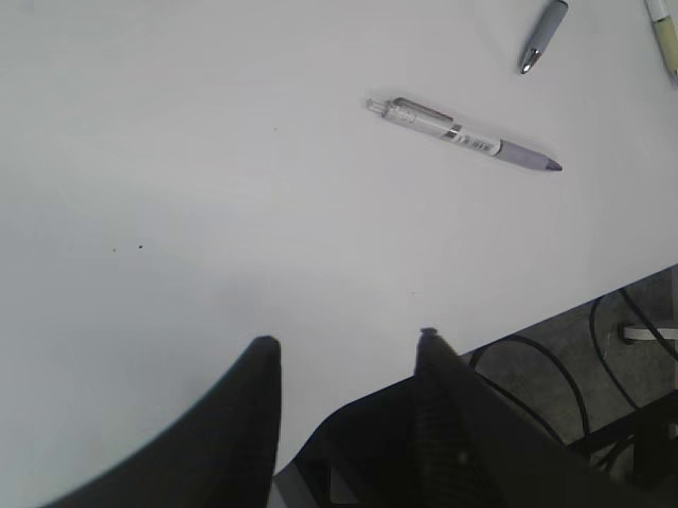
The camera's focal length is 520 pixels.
Q1. Determine whether the grey pen at (400, 111) is within 500 mm of the end-effector fingertips.
(A) No
(B) Yes
A1. (B) Yes

